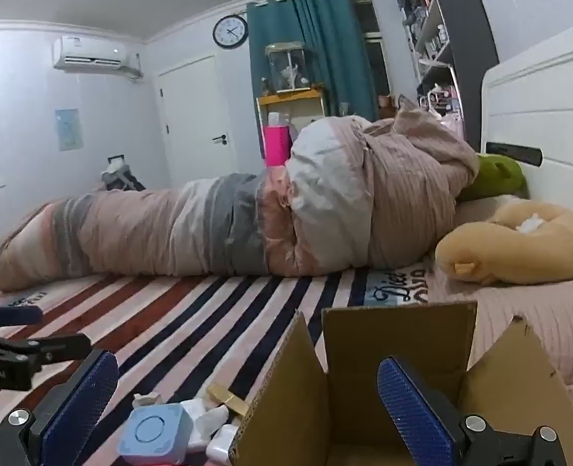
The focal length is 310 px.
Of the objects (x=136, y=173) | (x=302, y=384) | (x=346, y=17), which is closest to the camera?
(x=302, y=384)

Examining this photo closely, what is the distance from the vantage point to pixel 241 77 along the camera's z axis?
3.04 meters

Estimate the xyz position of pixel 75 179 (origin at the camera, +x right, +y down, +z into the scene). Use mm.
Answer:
(-1894, -546, 2321)

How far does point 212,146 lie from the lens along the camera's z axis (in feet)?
11.13

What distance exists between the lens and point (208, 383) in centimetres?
40.0

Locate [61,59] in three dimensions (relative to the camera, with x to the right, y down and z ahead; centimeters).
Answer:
(-195.0, -168.3, 193.7)

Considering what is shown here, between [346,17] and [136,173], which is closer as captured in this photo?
[346,17]

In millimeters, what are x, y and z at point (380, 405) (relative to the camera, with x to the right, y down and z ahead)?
(96, 162, 255)

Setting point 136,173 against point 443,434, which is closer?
point 443,434

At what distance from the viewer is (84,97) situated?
2360 millimetres

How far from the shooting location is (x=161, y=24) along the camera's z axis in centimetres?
286.1

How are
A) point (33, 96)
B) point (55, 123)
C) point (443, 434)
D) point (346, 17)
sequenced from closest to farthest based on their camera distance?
point (443, 434), point (33, 96), point (55, 123), point (346, 17)

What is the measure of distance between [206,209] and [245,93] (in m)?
2.78

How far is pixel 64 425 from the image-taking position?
0.06 m

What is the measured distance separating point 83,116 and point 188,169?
57.17 inches

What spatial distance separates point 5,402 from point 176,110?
3625mm

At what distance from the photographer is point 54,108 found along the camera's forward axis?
2037 mm

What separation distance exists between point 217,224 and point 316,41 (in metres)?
2.70

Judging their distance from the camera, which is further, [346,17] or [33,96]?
[346,17]

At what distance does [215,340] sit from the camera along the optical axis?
510 millimetres

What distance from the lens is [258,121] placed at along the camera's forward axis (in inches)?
119.59

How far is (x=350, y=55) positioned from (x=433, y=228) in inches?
102.93

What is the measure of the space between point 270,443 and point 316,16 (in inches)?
131.07
